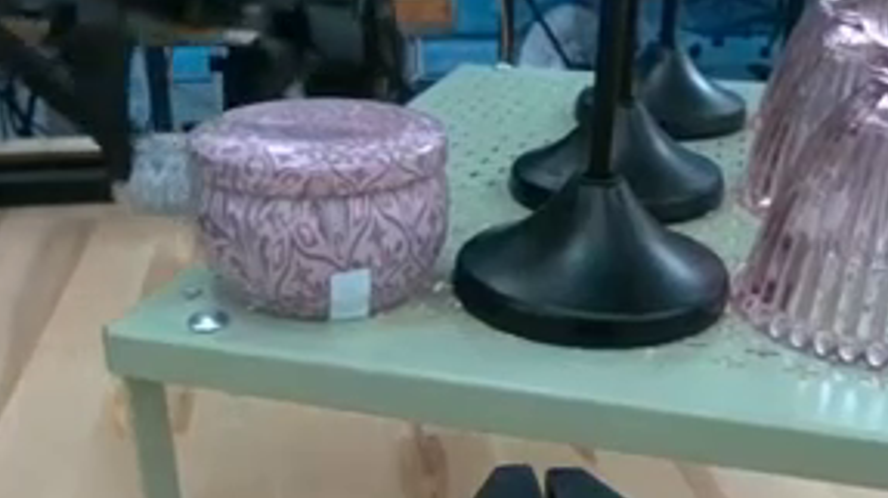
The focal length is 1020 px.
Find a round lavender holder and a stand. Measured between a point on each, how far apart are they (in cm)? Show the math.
Round lavender holder: pixel (323, 218), depth ~ 22.2 cm
Stand: pixel (583, 276), depth ~ 22.9 cm
Gap across the image ~ 5.9 cm
Depth gap = 22.9 - 22.2 = 0.7 cm
Straight-line distance = sqrt(gap across the image**2 + depth gap**2) = sqrt(5.9**2 + 0.7**2) = 5.9 cm
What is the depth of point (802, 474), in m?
0.201
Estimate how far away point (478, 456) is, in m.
0.438
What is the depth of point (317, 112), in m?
0.249
